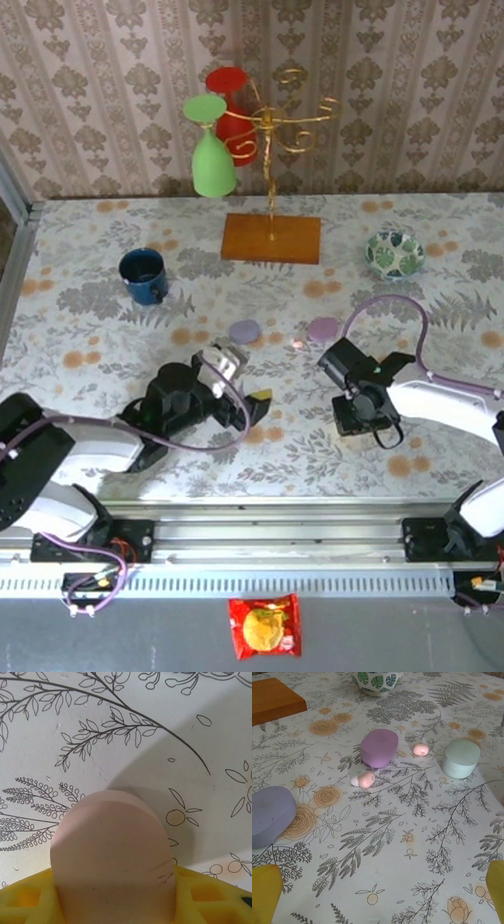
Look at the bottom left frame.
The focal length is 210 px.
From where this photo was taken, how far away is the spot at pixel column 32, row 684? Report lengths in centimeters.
Estimated at 7.4 cm.
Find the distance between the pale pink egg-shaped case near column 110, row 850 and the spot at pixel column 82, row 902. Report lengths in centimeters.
Straight line: 2.2 cm.
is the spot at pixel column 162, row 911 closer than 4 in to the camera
yes
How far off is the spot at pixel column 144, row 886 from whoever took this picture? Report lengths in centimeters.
Roughly 7.1 cm.
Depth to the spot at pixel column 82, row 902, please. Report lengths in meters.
It's roughly 0.072 m from the lens.
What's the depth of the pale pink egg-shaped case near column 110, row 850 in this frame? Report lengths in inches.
Looks like 2.7 in.
